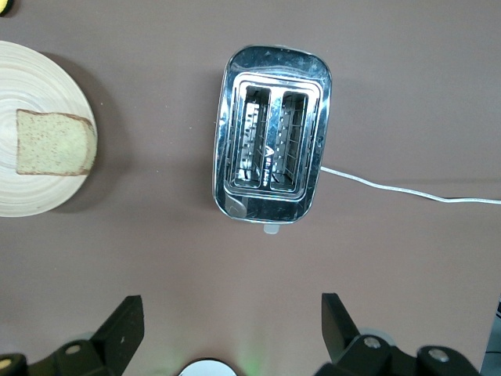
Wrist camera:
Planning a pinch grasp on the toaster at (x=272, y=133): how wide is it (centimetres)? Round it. Maybe 16 cm.
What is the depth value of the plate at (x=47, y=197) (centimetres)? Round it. Approximately 58 cm.
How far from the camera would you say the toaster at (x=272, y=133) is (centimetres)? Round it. About 42 cm.
